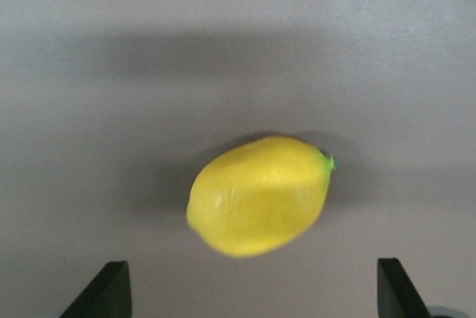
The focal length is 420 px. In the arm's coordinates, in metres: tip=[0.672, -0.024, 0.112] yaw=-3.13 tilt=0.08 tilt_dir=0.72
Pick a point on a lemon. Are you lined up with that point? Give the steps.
Lemon: pixel (259, 194)
Spot straight below the gripper: (269, 197)
Gap right in the picture ≈ -0.005 m
Gap up in the picture ≈ 0.002 m
Picture right, in the arm's axes = (cos(yaw), sin(yaw)) = (cos(-3.13), sin(-3.13)) = (-1.000, -0.012)
Picture up, in the arm's axes = (-sin(yaw), cos(yaw)) = (0.012, -1.000)
Move = gap right * picture right + gap up * picture up = -0.005 * (-1.000, -0.012) + 0.002 * (0.012, -1.000) = (0.005, -0.002) m
New position = tip + move = (0.672, -0.024) + (0.005, -0.002) = (0.677, -0.026) m
Length of the move = sqrt(0.005^2 + (-0.002)^2) = 0.005 m
Lined up (within 0.02 m)? 0.005 < 0.02, so yes
